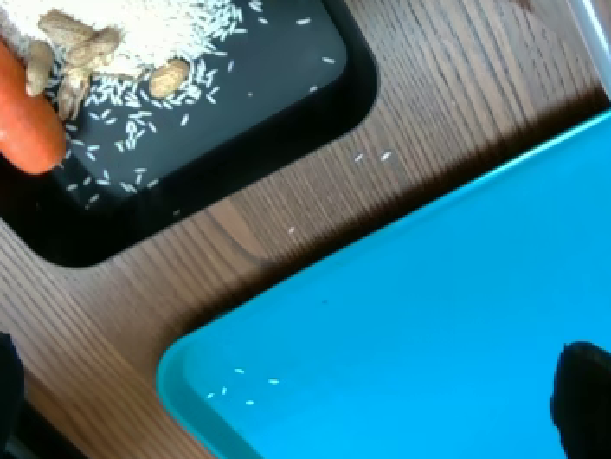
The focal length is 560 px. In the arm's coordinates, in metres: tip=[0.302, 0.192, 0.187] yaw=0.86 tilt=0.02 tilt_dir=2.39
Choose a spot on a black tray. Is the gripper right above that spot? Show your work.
Black tray: pixel (293, 99)
Going straight down, the gripper lands at: (288, 62)
Gap right in the image ~ 0.002 m
Gap up in the image ~ -0.019 m
Image right, in the arm's axes = (cos(yaw), sin(yaw)) = (cos(0.86), sin(0.86)) = (0.652, 0.758)
Image up, in the arm's axes = (-sin(yaw), cos(yaw)) = (-0.758, 0.652)
Move = gap right * image right + gap up * image up = 0.002 * (0.652, 0.758) + (-0.019) * (-0.758, 0.652) = (0.016, -0.011) m
Target = tip + move = (0.302, 0.192) + (0.016, -0.011) = (0.318, 0.181) m
Length of the move = sqrt(0.016**2 + (-0.011)**2) = 0.019 m
Lined up (within 0.02 m)? 0.019 < 0.02, so yes
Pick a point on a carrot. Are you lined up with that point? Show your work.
Carrot: pixel (16, 116)
Going straight down, the gripper lands at: (288, 62)
Gap right in the image ~ -0.123 m
Gap up in the image ~ -0.019 m
Image right, in the arm's axes = (cos(yaw), sin(yaw)) = (cos(0.86), sin(0.86)) = (0.652, 0.758)
Image up, in the arm's axes = (-sin(yaw), cos(yaw)) = (-0.758, 0.652)
Move = gap right * image right + gap up * image up = -0.123 * (0.652, 0.758) + (-0.019) * (-0.758, 0.652) = (-0.066, -0.106) m
Target = tip + move = (0.302, 0.192) + (-0.066, -0.106) = (0.236, 0.086) m
Length of the move = sqrt((-0.066)**2 + (-0.106)**2) = 0.125 m
Lined up (within 0.02 m)? 0.125 >= 0.02, so no
